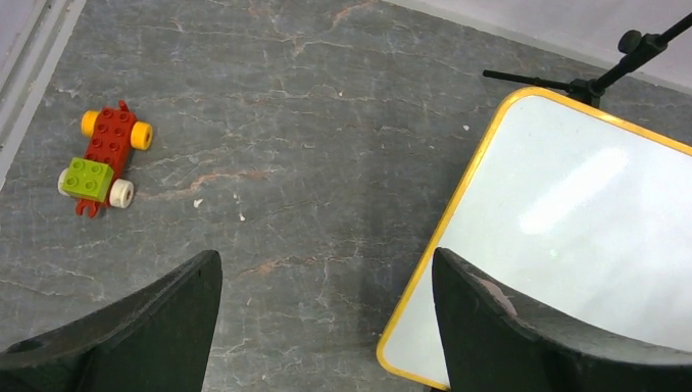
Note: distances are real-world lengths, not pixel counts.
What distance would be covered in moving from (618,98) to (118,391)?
0.69 metres

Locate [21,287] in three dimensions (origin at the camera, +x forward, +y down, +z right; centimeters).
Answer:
(38.9, 8.4, -29.7)

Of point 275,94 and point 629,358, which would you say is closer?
point 629,358

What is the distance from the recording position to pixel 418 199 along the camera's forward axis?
50.0 cm

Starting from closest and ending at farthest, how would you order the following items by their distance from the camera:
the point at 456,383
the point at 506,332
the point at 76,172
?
the point at 506,332 → the point at 456,383 → the point at 76,172

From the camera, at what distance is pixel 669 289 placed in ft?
1.21

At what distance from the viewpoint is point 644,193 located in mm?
341

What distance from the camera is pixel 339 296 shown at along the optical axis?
448 millimetres

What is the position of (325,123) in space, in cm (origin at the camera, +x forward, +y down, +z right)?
(50.4, -8.3, -2.4)

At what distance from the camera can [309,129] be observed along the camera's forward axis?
49.8 centimetres

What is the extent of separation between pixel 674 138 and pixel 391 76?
0.40 metres

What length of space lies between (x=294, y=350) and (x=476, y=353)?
0.35 m

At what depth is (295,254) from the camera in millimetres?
452

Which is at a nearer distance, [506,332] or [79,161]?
[506,332]

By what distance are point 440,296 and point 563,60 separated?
1.907ft

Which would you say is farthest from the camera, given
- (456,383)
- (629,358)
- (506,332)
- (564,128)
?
(564,128)

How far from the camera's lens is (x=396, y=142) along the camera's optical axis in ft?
1.69

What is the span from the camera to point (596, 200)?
1.130 feet

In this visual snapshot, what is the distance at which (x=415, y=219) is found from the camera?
49.2cm

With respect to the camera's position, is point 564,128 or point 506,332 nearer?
point 506,332

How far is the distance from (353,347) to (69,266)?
0.927 ft

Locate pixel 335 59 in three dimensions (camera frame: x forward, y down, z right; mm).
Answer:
(532, -163, -13)

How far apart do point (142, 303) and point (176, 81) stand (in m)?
0.44
